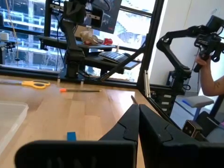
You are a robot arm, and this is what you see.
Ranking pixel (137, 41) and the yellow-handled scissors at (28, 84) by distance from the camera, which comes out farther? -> pixel (137, 41)
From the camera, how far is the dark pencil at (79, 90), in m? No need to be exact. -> 0.67 metres
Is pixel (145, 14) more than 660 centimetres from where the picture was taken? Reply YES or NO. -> NO
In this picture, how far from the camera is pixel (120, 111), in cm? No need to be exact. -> 55 centimetres
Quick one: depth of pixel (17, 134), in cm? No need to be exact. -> 37 centimetres
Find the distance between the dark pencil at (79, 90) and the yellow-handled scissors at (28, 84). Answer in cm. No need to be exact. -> 20 centimetres
